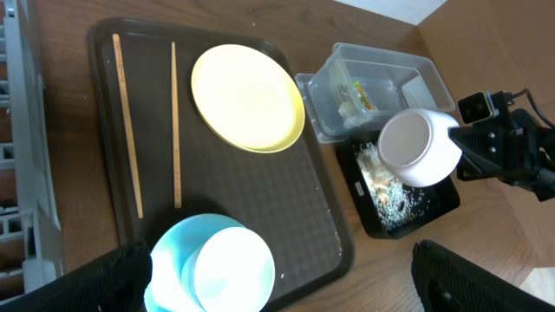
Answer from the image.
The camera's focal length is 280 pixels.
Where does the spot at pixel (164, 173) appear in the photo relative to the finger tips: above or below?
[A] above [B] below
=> A
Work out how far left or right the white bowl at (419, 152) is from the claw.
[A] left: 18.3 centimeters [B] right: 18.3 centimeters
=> B
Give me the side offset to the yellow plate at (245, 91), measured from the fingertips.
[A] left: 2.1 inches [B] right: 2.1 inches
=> A
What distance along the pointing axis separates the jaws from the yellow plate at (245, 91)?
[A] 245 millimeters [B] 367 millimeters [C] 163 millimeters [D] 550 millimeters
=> B
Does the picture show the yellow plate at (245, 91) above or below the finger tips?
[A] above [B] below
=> A
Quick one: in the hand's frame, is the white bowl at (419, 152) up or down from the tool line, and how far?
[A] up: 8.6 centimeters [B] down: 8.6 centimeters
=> B
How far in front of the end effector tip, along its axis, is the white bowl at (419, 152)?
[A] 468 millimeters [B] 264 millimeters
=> B
